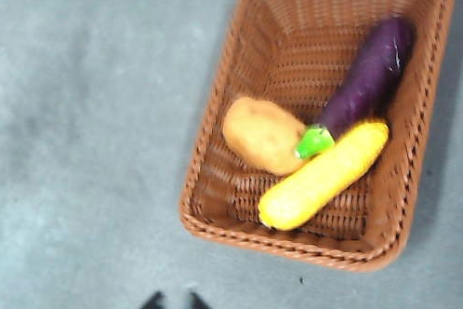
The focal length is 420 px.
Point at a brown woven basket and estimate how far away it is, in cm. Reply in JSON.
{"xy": [289, 51], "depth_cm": 45.6}
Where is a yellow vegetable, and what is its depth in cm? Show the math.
Pixel: (291, 201)
Opposite edges: (263, 223), (388, 131)
Span in the image = sqrt((388 - 263)**2 + (223 - 131)**2) = 155 px
Real span ~ 13.1 cm
Depth = focal length * real span / span in the image = 420 * 13.1 / 155 = 35.5 cm
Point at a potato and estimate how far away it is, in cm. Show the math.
Pixel: (262, 133)
Opposite edges: (226, 116), (294, 150)
Span in the image = sqrt((294 - 226)**2 + (150 - 116)**2) = 76 px
Real span ~ 7.1 cm
Depth = focal length * real span / span in the image = 420 * 7.1 / 76 = 39.2 cm
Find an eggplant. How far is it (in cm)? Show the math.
Pixel: (374, 74)
Opposite edges: (343, 82), (379, 105)
Span in the image = sqrt((379 - 343)**2 + (105 - 82)**2) = 43 px
Real span ~ 3.9 cm
Depth = focal length * real span / span in the image = 420 * 3.9 / 43 = 38.1 cm
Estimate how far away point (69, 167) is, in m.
0.541
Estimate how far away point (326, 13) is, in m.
0.435
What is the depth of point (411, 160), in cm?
32.6
